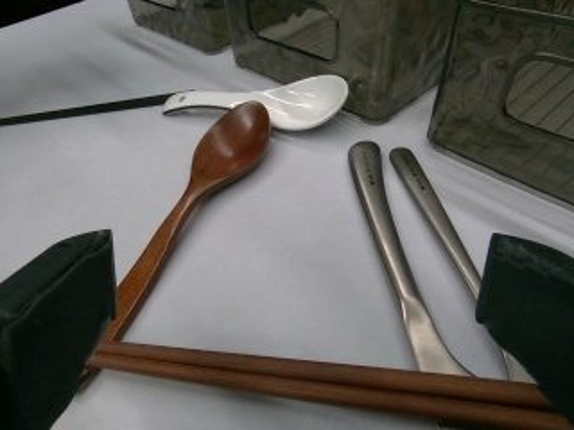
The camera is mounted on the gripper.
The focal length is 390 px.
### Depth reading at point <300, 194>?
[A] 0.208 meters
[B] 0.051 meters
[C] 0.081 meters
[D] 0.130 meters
A

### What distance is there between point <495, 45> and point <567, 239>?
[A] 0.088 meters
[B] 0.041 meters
A

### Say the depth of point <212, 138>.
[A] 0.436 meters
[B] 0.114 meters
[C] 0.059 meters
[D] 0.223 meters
D

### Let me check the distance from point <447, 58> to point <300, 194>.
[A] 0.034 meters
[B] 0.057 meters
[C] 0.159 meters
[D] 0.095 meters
D

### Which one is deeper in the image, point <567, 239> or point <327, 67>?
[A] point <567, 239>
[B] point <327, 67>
B

